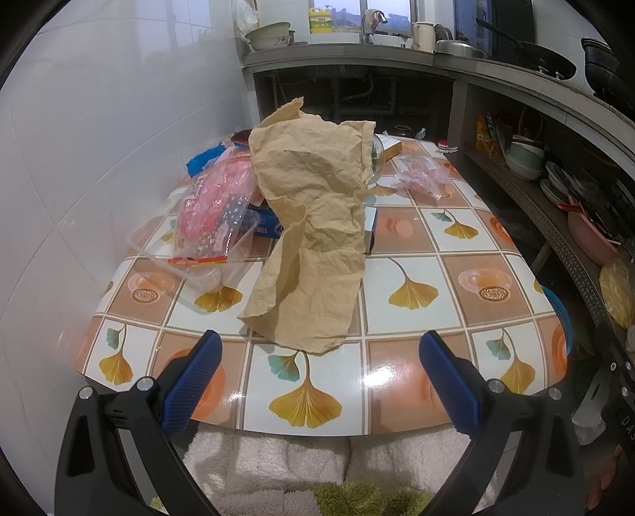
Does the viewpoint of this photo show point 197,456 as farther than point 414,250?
No

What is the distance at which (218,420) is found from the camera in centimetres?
15.6

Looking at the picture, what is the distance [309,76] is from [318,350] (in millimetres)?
1313

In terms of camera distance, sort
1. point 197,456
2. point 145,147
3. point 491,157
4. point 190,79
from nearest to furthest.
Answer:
point 197,456 < point 145,147 < point 190,79 < point 491,157

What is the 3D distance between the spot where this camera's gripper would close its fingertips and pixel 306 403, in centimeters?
7.6

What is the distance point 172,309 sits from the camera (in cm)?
22.6

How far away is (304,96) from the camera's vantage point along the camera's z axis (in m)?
1.281

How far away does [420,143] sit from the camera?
0.510 meters

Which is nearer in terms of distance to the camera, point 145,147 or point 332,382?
point 332,382

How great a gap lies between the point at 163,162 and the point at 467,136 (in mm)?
1160

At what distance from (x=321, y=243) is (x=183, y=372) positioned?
198 millimetres

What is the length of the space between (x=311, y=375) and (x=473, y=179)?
4.093 ft

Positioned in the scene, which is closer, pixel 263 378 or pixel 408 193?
pixel 263 378

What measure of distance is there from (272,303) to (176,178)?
0.499 m

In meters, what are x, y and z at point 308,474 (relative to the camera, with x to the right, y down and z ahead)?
(-0.008, 0.176, 0.154)

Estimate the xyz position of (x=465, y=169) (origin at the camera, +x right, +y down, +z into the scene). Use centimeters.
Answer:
(72.0, -48.5, 96.0)

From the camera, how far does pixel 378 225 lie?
0.303m

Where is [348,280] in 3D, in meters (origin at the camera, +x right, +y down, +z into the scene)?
(0.029, 0.011, 0.228)

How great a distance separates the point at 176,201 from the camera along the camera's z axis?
382 mm

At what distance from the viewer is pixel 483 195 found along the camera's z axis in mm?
1036

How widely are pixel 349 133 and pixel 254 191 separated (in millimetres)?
131

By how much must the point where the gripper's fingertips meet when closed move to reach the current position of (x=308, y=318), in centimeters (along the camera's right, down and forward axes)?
(-0.8, 0.9, 8.4)

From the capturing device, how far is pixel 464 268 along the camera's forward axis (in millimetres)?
242

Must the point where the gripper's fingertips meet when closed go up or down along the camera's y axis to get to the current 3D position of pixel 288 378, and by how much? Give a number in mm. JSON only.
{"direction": "down", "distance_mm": 52}

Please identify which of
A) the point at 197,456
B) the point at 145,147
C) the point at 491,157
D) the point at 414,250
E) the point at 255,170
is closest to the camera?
the point at 197,456

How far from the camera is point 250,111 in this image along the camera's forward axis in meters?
1.020

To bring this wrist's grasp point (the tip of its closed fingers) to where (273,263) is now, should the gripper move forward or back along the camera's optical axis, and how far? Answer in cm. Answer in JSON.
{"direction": "forward", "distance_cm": 4.5}
